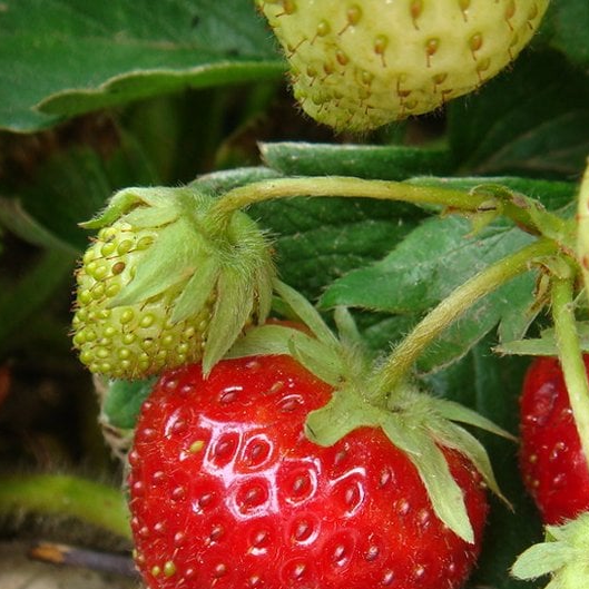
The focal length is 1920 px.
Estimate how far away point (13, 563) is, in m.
0.184
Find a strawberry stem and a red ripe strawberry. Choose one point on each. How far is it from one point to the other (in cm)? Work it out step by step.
Strawberry stem: pixel (365, 192), depth ≈ 14.9 cm
Red ripe strawberry: pixel (290, 516), depth ≈ 15.0 cm
Gap across the image ≈ 2.6 cm
Depth gap = 15.0 − 14.9 = 0.1 cm
Straight-line distance = √(gap across the image² + depth gap²) = √(2.6² + 0.1²) = 2.6 cm
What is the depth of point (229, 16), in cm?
18.7
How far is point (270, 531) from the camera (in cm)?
15.0
